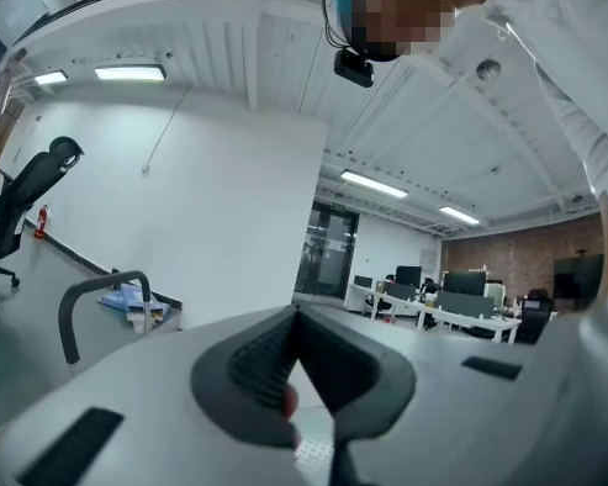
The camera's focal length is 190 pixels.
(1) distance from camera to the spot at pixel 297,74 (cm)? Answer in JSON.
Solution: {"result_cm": 144.0}
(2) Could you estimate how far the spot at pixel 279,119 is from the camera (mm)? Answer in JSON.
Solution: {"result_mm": 1915}
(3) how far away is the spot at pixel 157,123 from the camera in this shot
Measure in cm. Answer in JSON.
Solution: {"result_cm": 158.9}
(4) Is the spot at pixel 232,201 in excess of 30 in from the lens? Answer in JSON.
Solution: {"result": true}
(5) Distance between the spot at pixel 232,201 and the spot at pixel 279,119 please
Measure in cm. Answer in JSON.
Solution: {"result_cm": 116.4}
